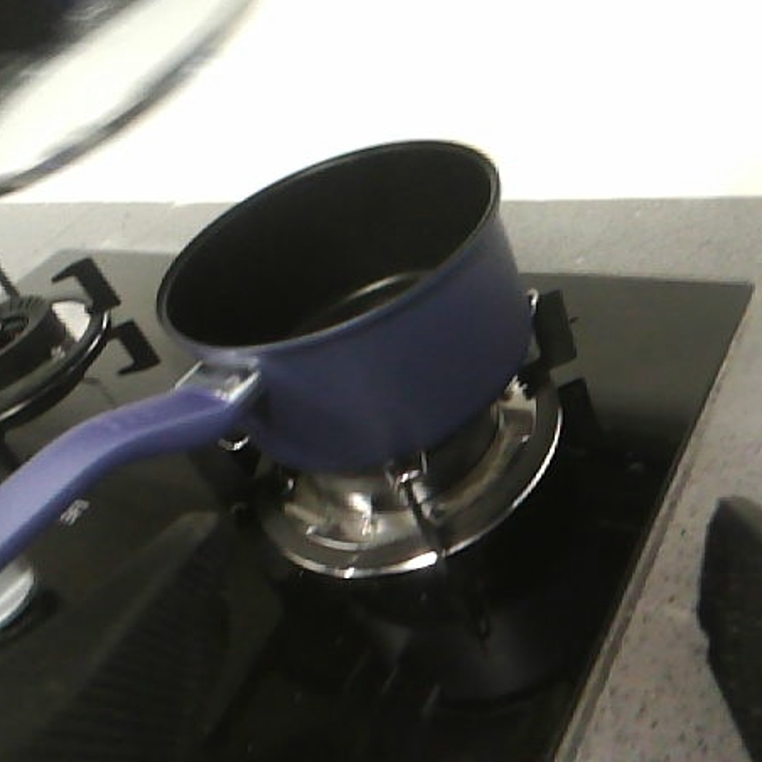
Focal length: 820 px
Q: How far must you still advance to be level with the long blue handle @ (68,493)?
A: Still 134 mm.
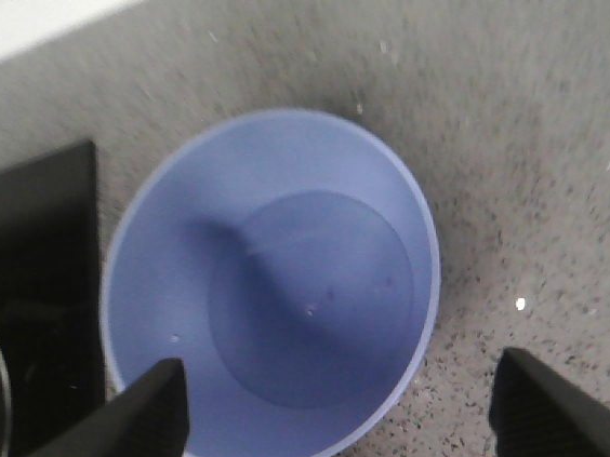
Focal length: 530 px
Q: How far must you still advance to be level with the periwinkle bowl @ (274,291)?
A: Still 163 mm.
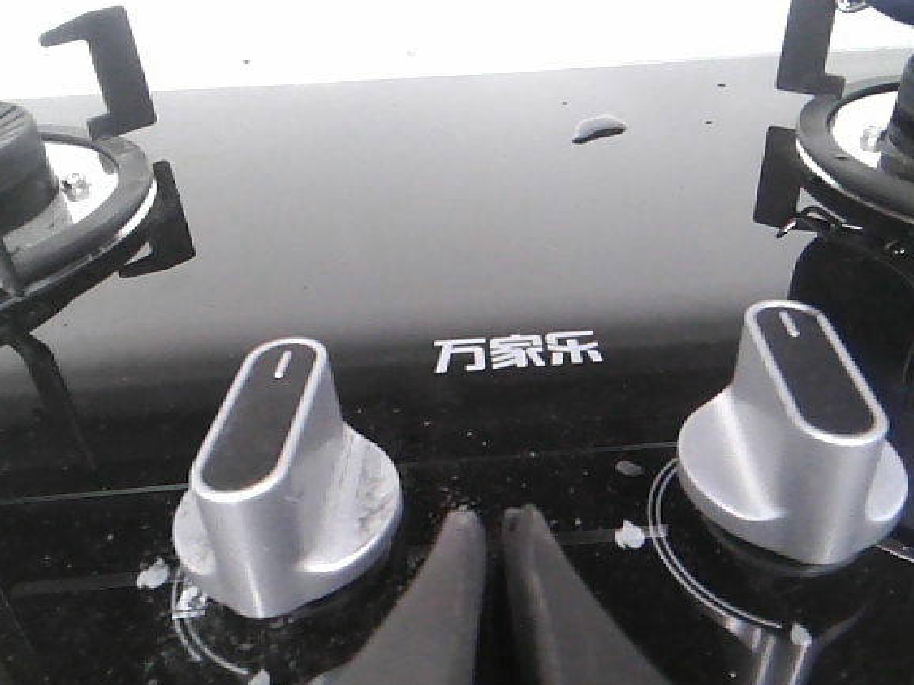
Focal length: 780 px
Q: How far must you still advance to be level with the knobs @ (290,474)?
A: Still 15 mm.
